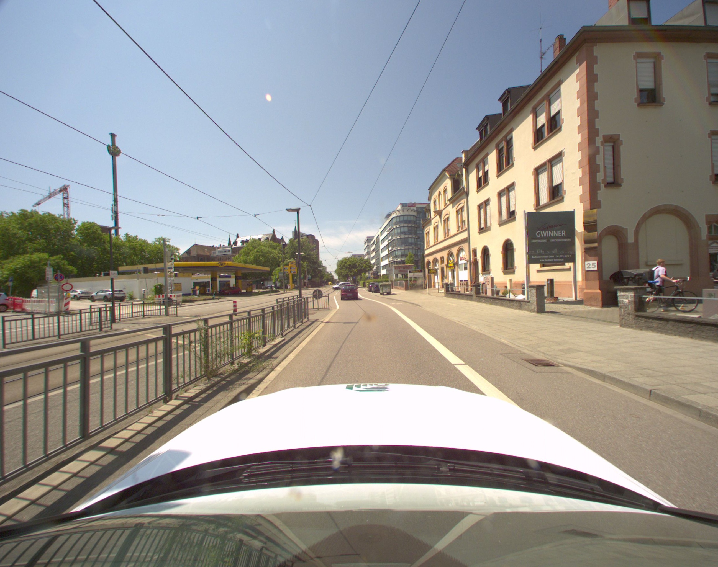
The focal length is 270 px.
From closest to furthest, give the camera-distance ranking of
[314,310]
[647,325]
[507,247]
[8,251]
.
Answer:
[647,325], [314,310], [507,247], [8,251]

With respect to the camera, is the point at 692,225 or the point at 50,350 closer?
the point at 50,350

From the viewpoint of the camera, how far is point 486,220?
2064cm

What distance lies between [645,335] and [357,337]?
21.4 feet

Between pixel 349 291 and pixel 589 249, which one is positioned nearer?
pixel 589 249

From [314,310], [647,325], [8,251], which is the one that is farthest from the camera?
[8,251]

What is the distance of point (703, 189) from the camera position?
11.5m

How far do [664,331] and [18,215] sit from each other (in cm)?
9451

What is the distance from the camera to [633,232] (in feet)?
37.3

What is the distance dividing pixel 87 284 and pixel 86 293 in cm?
452

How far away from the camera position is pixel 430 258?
36397mm

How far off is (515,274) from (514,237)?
230cm

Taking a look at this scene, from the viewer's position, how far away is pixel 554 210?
1339 centimetres

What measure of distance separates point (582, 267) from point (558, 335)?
753 centimetres

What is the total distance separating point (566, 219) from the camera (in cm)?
1158

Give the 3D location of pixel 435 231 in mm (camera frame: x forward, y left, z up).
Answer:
(34273, -9079, 6365)

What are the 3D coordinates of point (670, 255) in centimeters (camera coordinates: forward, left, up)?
(1160, -1324, 114)

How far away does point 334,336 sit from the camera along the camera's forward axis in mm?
7579

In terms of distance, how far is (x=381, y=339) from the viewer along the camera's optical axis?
6.99m

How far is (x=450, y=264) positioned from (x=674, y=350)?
2436cm

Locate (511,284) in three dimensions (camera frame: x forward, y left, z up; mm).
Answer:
(15240, -8350, -135)

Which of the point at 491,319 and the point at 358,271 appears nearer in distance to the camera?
the point at 491,319

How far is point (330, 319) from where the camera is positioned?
11120 mm
